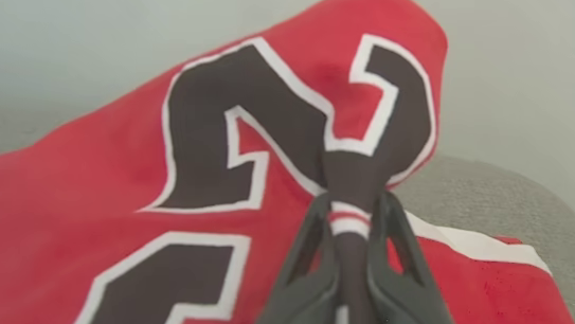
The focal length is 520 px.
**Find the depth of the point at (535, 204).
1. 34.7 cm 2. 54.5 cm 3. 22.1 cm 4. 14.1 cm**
1

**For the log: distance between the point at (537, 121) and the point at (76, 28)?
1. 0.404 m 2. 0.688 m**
1

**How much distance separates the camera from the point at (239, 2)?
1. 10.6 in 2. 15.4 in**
2

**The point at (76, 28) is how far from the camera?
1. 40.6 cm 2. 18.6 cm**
1

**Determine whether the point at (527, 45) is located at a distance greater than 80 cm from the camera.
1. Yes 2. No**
2

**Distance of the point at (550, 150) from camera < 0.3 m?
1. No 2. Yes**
1

